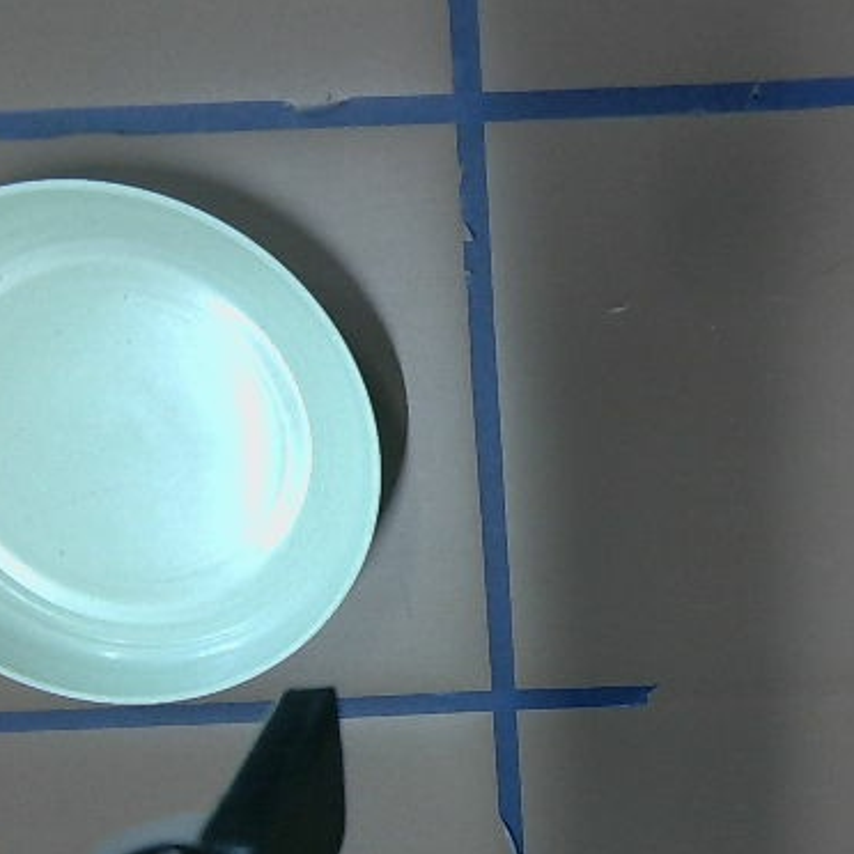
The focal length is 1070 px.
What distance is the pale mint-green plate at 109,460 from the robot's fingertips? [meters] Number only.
0.314
